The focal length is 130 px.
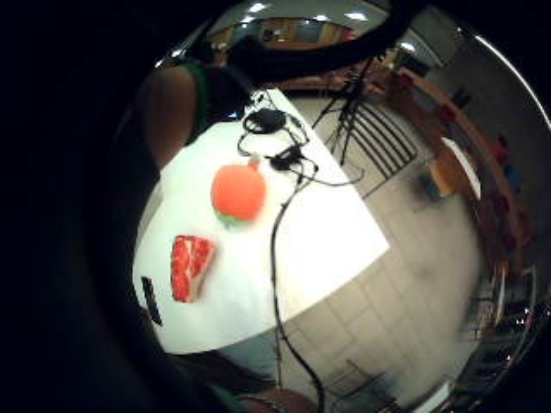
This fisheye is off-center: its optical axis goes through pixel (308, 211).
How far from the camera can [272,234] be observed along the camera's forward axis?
268 mm
